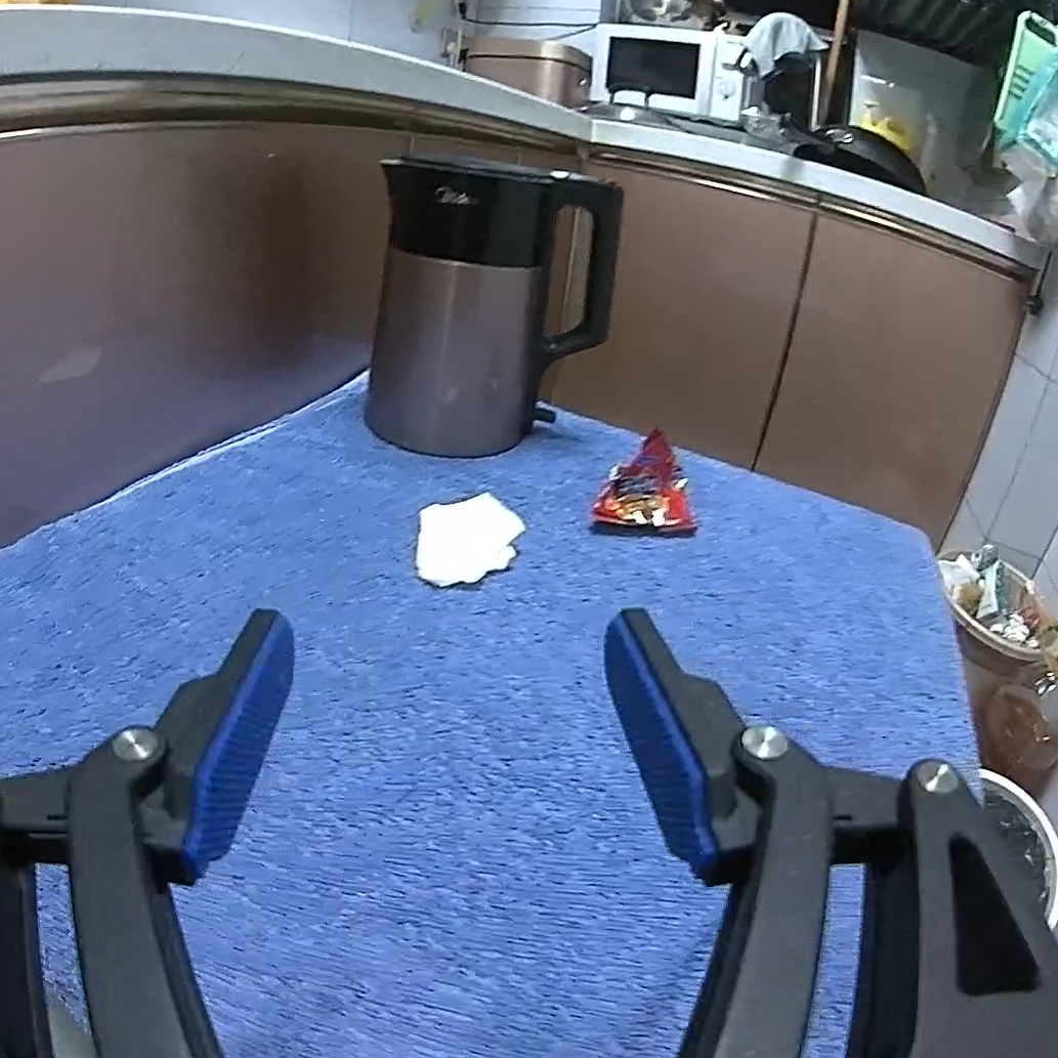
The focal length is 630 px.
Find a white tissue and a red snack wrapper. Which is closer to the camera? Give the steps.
White tissue: pixel (467, 539), depth ≈ 39.4 cm
Red snack wrapper: pixel (643, 492), depth ≈ 45.4 cm
Comparison: 39.4 < 45.4
Answer: white tissue
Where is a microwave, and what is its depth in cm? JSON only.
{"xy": [683, 72], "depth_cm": 131.7}
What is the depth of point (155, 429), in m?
0.442
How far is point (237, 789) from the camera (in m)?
0.078
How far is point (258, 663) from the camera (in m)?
0.097
